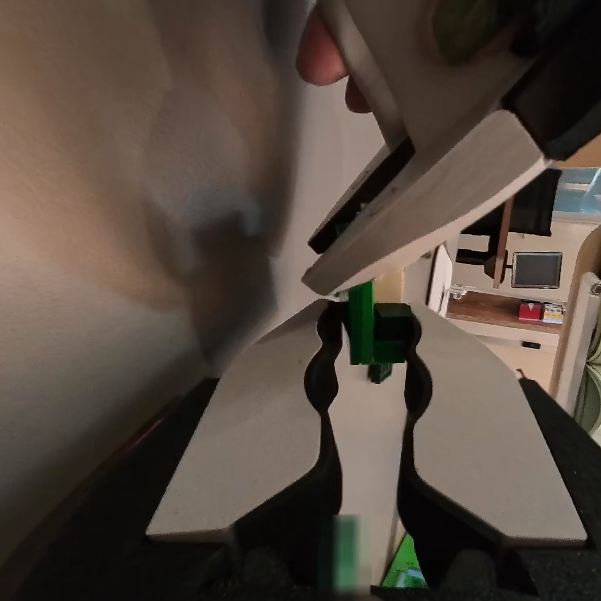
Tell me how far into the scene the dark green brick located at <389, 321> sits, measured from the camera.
11.1 cm
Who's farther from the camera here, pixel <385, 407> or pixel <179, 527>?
Pixel <385, 407>
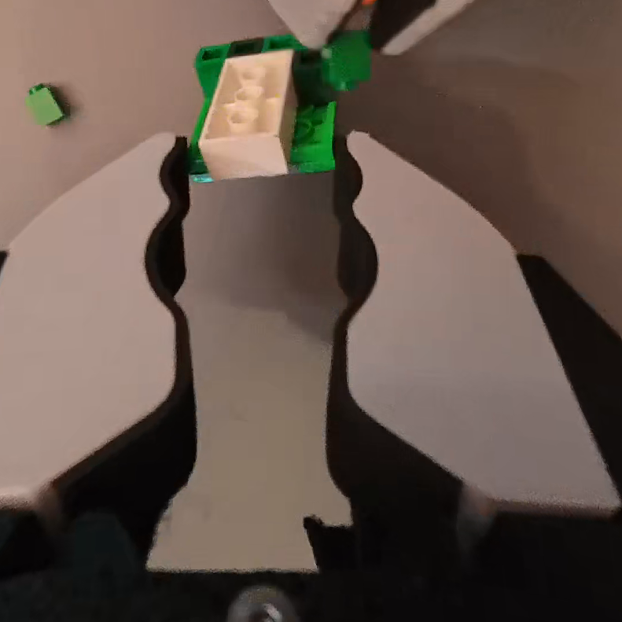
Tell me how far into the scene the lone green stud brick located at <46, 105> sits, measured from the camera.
16.8 cm
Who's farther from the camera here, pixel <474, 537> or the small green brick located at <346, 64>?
The small green brick located at <346, 64>
